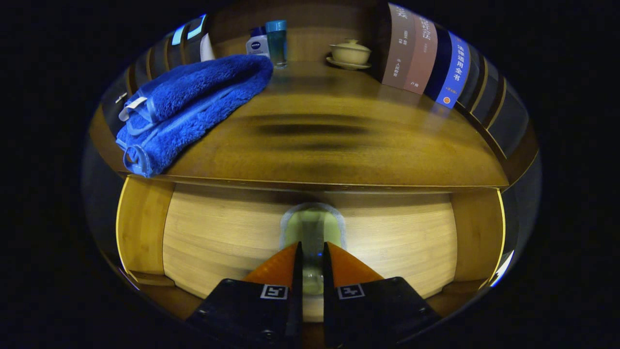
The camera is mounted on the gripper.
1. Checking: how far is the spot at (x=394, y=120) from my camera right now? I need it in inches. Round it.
5in from the camera.
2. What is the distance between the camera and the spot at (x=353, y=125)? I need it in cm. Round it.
The camera is 11cm from the spot at (x=353, y=125).
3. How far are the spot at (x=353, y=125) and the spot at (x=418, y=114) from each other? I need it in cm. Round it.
About 10cm, straight-line.
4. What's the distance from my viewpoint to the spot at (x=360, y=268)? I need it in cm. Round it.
Its depth is about 9cm.
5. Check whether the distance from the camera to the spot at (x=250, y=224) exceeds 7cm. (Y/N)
Y.
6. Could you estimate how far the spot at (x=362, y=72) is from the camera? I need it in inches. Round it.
It's about 8in away.
